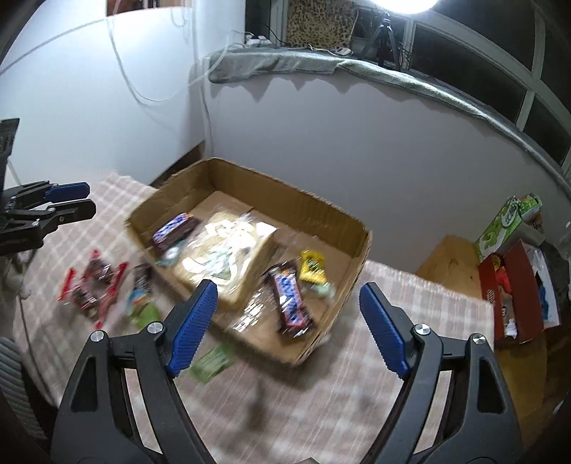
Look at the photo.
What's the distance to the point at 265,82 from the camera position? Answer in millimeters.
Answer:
About 533 millimeters
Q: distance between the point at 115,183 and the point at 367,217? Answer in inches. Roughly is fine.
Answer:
About 30 inches
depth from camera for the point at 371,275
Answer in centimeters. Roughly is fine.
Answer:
About 26 centimeters
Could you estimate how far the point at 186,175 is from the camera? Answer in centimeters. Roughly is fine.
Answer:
About 29 centimeters
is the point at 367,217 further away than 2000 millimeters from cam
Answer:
Nope
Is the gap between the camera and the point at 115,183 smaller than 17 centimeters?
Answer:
Nope
